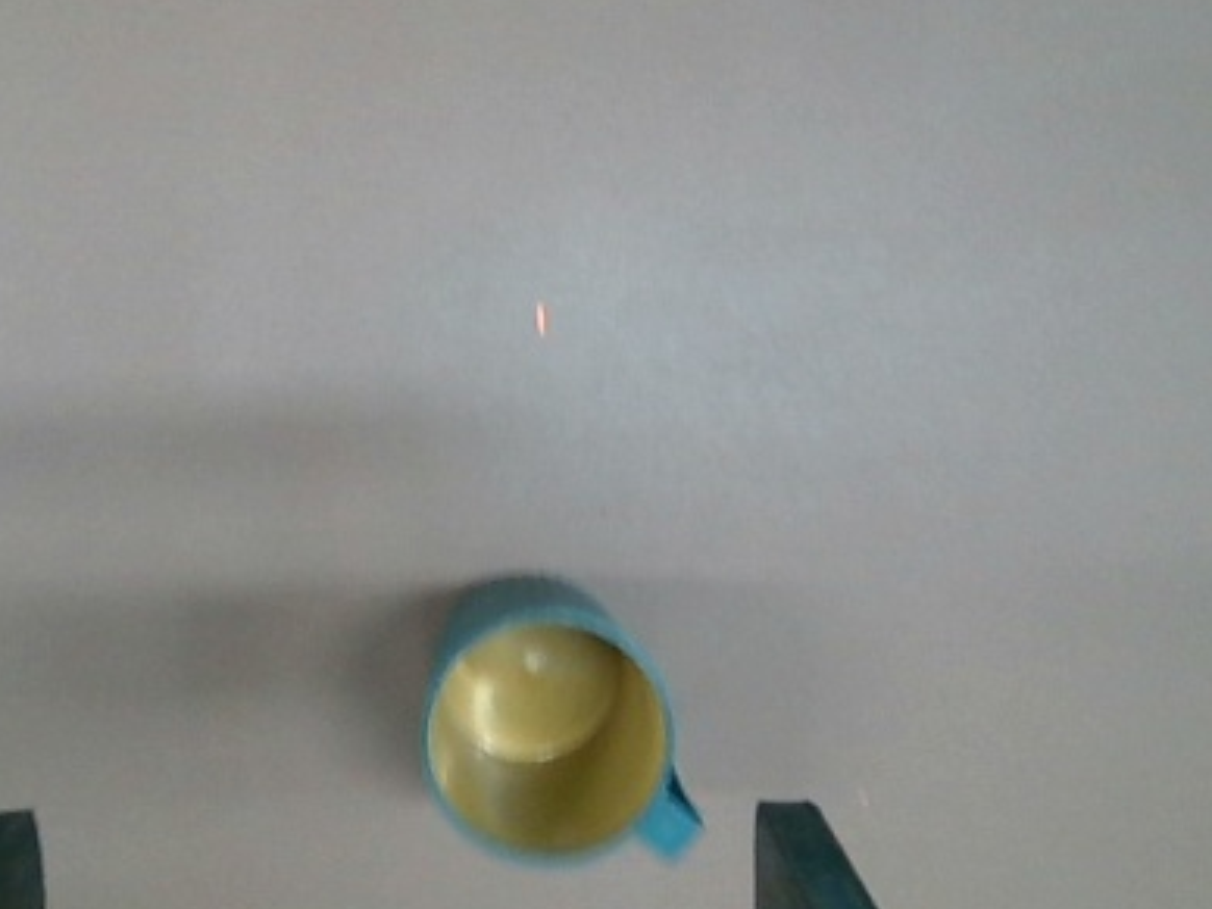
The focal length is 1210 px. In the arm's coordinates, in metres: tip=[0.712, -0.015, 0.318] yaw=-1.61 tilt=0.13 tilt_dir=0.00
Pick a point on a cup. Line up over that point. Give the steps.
Cup: pixel (551, 726)
Where the gripper would land: (449, 550)
Gap right in the image ≈ 0.039 m
Gap up in the image ≈ -0.070 m
Image right, in the arm's axes = (cos(yaw), sin(yaw)) = (cos(-1.61), sin(-1.61)) = (-0.039, -0.999)
Image up, in the arm's axes = (-sin(yaw), cos(yaw)) = (0.999, -0.039)
Move = gap right × image right + gap up × image up = 0.039 × (-0.039, -0.999) + (-0.070) × (0.999, -0.039) = (-0.071, -0.036) m
Goal = tip + move = (0.712, -0.015) + (-0.071, -0.036) = (0.641, -0.051) m
Length of the move = √((-0.071)² + (-0.036)²) = 0.080 m
Lined up before moving (within 0.02 m)? 0.080 ≥ 0.02, so no
